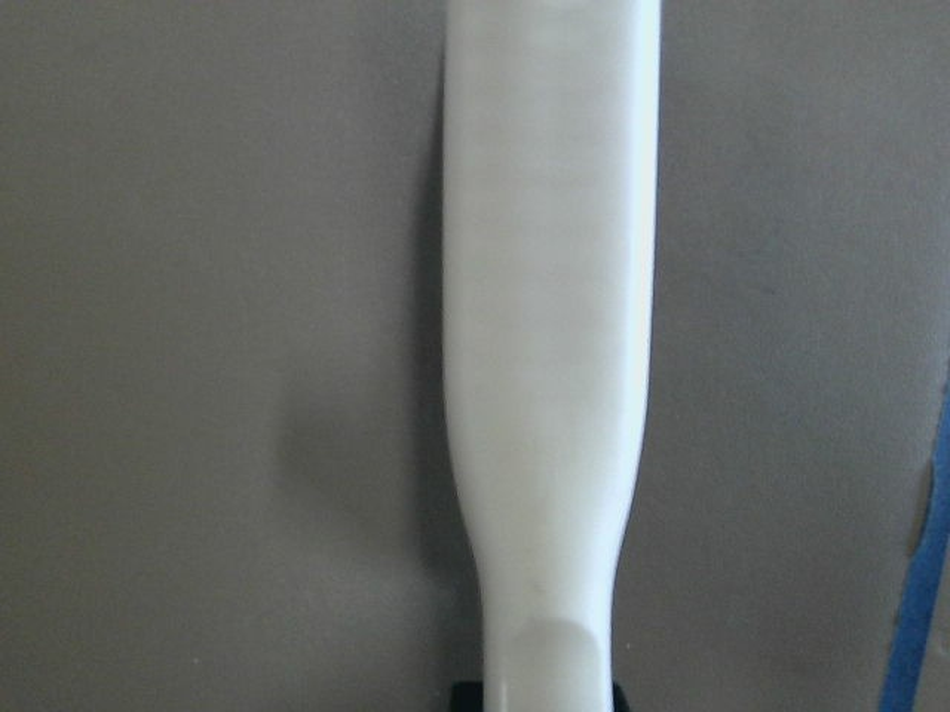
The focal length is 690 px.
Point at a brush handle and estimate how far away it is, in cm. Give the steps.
Pixel: (549, 77)
Edge pixels: (446, 352), (648, 357)
Apparent size = √((648 − 446)² + (357 − 352)²) = 202 px
True size ≈ 4.6 cm
Depth = focal length × true size ÷ apparent size = 690 × 4.6 ÷ 202 = 15.7 cm
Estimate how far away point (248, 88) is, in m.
0.198
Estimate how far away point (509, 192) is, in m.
0.154
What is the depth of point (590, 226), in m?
0.152
